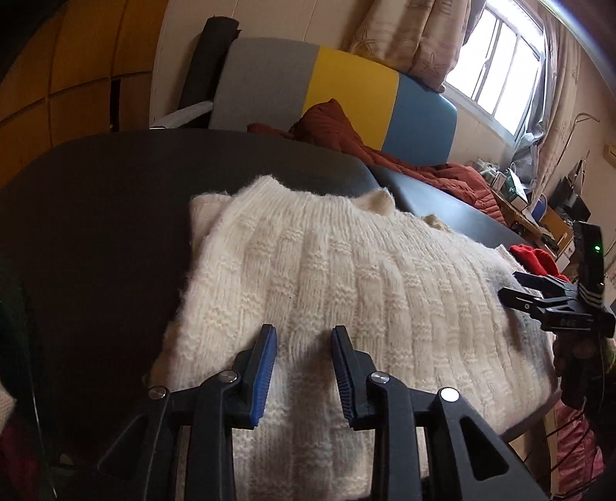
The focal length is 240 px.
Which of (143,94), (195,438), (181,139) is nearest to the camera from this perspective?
(195,438)

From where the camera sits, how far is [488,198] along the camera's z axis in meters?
0.683

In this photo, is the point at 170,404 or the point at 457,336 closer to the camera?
the point at 170,404

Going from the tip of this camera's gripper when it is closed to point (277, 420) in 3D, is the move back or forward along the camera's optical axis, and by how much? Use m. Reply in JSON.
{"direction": "back", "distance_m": 0.035}

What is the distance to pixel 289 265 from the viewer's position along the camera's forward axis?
0.145 meters

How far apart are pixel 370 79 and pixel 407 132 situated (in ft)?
0.956

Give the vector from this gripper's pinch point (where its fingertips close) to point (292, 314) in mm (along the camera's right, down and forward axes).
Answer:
(-6, -9, -2)

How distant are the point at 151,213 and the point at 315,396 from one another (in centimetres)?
22.2

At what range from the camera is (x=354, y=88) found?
0.759 metres

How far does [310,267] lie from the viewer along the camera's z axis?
0.483 feet

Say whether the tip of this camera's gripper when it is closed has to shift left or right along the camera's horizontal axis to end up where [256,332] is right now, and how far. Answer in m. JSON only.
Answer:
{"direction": "left", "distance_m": 0.024}

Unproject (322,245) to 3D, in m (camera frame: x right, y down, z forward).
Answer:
(0.013, -0.015, 0.162)

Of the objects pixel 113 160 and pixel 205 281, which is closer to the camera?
pixel 205 281

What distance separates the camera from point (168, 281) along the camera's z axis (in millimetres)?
156

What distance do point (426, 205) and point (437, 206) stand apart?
0.152 ft

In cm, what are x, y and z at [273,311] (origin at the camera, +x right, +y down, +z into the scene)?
(-1.6, 2.4, 12.7)

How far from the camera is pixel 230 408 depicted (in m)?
0.069

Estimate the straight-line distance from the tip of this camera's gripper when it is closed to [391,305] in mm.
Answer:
60

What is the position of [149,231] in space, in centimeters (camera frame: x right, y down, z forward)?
(-14.2, -3.3, 18.3)

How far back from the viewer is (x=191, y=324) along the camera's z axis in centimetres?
10.3

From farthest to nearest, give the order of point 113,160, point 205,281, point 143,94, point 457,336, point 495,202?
point 143,94 > point 495,202 > point 113,160 > point 457,336 > point 205,281

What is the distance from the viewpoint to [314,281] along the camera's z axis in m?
0.142

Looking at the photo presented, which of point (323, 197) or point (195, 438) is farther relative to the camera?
point (323, 197)

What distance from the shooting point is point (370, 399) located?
0.076 m

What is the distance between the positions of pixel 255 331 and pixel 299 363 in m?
0.028

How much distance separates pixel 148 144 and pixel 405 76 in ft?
3.523

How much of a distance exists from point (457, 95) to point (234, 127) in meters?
1.312
